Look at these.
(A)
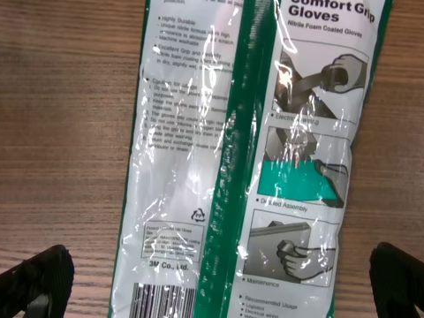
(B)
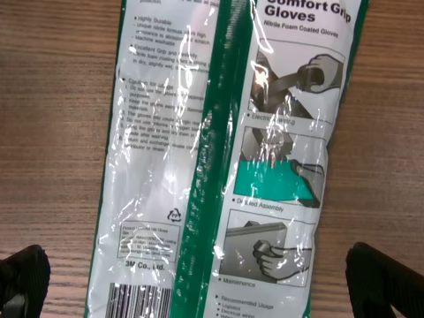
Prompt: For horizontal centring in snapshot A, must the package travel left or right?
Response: Left.

